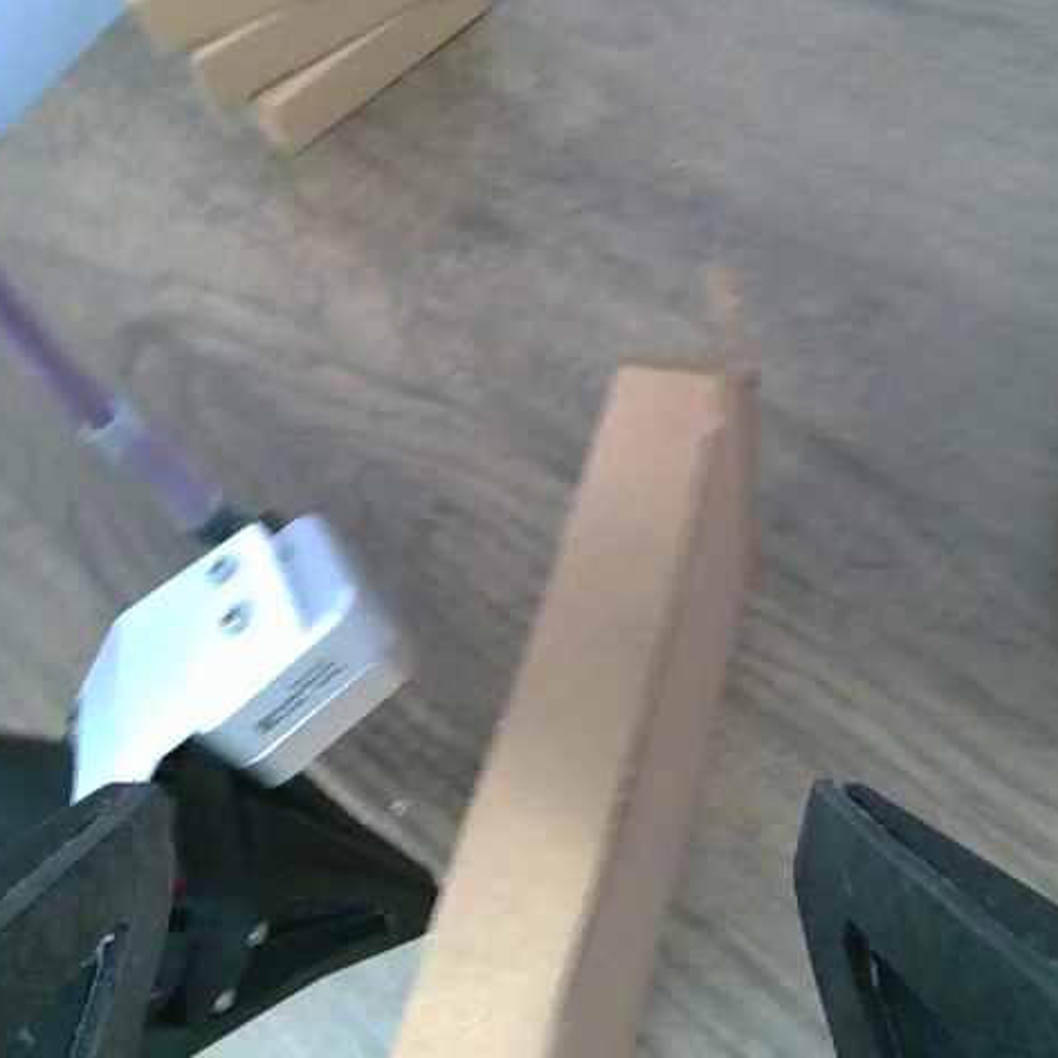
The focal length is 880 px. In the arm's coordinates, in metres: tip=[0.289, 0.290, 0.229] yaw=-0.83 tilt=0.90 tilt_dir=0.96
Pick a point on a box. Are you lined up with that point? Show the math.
Box: at (542, 946)
Spot straight below the gripper: (592, 872)
Offset right in the image ≈ -0.011 m
Offset up in the image ≈ -0.013 m
Image right, in the arm's axes = (cos(yaw), sin(yaw)) = (cos(-0.83), sin(-0.83)) = (0.675, -0.738)
Image up, in the arm's axes = (-sin(yaw), cos(yaw)) = (0.738, 0.675)
Move = offset right * image right + offset up * image up = -0.011 * (0.675, -0.738) + (-0.013) * (0.738, 0.675) = (-0.017, -0.001) m
Target = tip + move = (0.289, 0.290) + (-0.017, -0.001) = (0.272, 0.289) m
Length of the move = sqrt((-0.017)^2 + (-0.001)^2) = 0.017 m
Lined up (within 0.02 m)? 0.017 < 0.02, so yes
